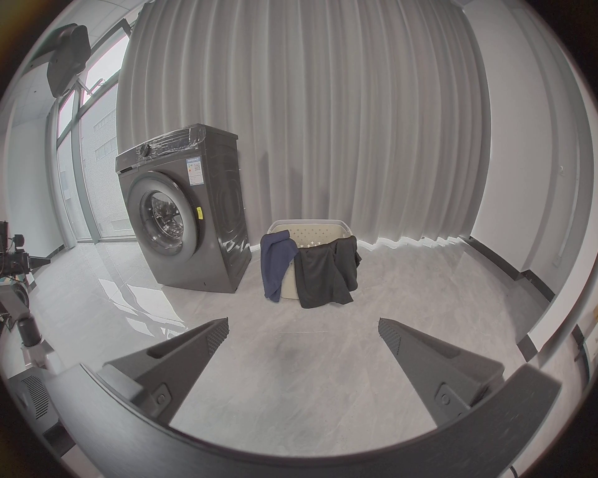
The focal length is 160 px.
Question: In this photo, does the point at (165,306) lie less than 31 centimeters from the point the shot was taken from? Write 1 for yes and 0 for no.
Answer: 0

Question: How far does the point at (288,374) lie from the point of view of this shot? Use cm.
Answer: 47.8 centimeters.

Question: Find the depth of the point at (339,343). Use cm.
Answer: 58.2 centimeters.

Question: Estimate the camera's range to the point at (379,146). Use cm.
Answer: 96.4 centimeters.

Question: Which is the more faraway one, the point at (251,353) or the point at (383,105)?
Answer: The point at (383,105).

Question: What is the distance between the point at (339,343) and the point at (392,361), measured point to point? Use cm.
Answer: 22.5 centimeters.

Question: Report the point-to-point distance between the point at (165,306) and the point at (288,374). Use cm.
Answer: 75.9 centimeters.

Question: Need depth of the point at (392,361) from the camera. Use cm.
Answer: 48.2 centimeters.

